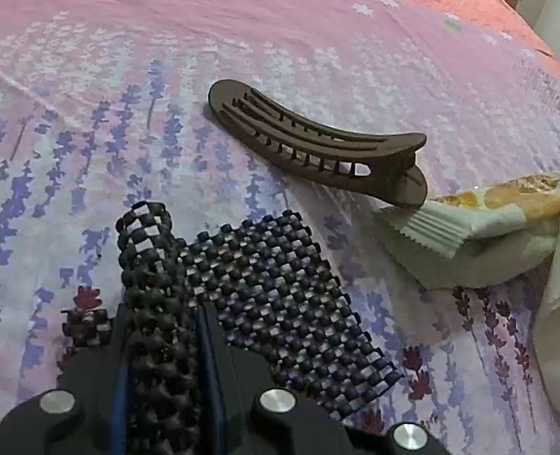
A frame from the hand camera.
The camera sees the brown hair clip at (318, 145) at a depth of 17.5 cm.
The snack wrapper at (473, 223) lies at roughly 14.8 cm from the camera.
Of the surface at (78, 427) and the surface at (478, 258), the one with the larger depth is the surface at (478, 258).
